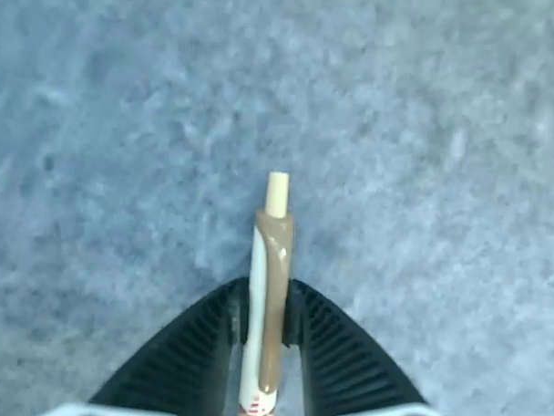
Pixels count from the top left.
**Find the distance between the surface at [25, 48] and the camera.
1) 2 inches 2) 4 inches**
2)

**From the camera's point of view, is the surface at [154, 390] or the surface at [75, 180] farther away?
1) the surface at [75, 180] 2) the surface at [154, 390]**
1)

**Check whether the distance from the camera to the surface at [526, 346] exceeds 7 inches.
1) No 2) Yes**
1)

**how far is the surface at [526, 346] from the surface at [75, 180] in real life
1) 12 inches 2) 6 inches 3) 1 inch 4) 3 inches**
2)

